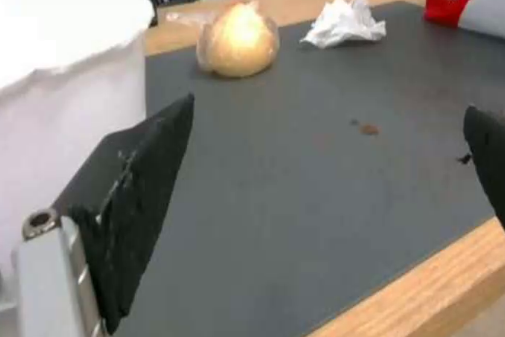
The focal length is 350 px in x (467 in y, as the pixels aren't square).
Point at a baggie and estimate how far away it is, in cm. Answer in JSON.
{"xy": [236, 41], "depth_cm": 38.5}
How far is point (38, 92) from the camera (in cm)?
15.9
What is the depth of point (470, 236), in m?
0.21
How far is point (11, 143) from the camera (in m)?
0.16
